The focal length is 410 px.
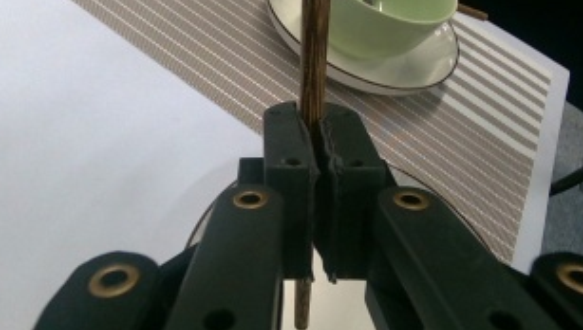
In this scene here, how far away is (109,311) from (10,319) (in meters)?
0.173

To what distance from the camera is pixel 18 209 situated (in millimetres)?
210

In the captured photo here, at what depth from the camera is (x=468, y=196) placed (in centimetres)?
31.2

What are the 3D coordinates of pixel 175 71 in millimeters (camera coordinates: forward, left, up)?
(289, 83, 67)

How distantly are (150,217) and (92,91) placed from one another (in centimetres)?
9.6

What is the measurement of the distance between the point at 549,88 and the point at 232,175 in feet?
1.182

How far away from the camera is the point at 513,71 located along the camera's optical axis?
0.424 metres

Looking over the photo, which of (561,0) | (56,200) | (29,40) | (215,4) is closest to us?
(56,200)

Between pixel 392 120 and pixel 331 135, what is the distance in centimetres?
24.2

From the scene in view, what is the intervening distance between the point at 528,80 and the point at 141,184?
39.3cm

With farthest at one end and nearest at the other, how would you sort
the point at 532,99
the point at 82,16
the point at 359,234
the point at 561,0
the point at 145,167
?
the point at 561,0, the point at 532,99, the point at 82,16, the point at 145,167, the point at 359,234

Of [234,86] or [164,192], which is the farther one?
[234,86]

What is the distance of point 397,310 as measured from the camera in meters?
0.080

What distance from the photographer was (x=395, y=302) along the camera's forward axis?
0.265ft

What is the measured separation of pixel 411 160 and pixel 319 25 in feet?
0.793

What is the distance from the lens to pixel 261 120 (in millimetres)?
291

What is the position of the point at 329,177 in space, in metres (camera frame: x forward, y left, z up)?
(0.090, -0.008, -0.003)

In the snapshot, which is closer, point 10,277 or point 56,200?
point 10,277

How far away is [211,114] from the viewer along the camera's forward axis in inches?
11.00

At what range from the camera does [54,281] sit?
0.199 meters

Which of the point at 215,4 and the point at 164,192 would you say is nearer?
the point at 164,192

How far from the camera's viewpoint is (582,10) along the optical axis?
105.9 centimetres

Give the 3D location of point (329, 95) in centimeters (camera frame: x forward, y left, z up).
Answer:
(32.2, -3.0, 5.5)
